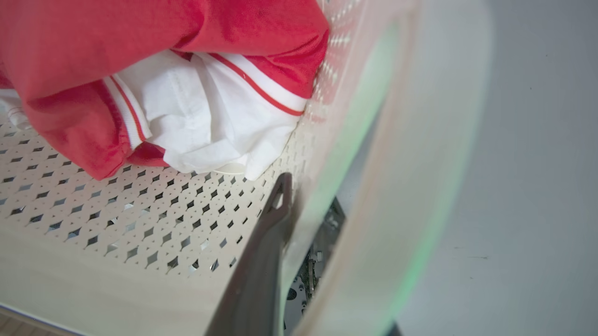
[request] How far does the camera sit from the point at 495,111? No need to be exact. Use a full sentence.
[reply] The point at 495,111 has a depth from the camera of 367 mm.
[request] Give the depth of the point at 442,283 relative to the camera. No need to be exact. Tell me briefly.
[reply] The point at 442,283 sits 439 mm from the camera.
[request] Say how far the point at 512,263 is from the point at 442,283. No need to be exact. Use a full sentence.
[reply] A straight line from the point at 512,263 to the point at 442,283 would be 148 mm long.
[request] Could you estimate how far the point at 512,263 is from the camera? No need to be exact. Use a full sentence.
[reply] Measured from the camera, the point at 512,263 is 432 mm away.
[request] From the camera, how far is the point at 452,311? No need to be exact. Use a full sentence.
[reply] In this image, the depth of the point at 452,311 is roughly 454 mm.
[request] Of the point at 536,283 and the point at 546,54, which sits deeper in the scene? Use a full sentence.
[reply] Of the point at 536,283 and the point at 546,54, the camera is farther from the point at 536,283.
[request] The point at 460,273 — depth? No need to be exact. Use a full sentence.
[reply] The camera sees the point at 460,273 at a depth of 438 mm.
